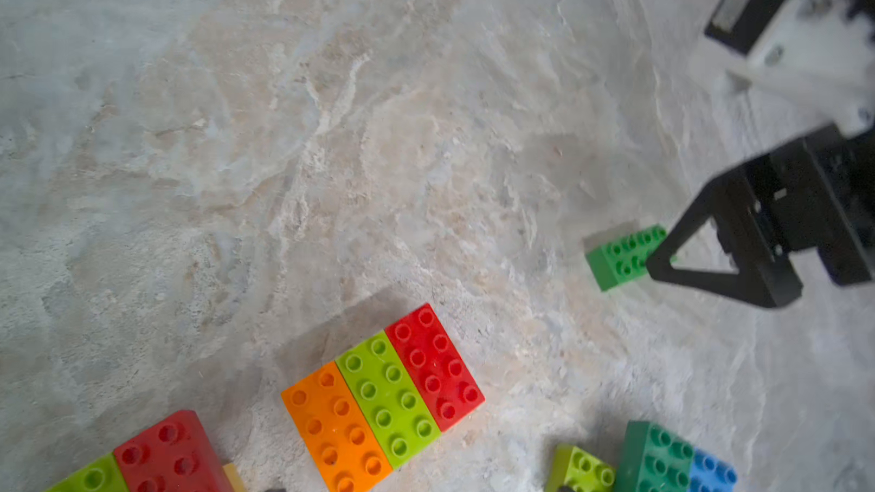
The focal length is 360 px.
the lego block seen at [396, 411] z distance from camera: 19.2 centimetres.
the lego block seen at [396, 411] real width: 3.0 centimetres.
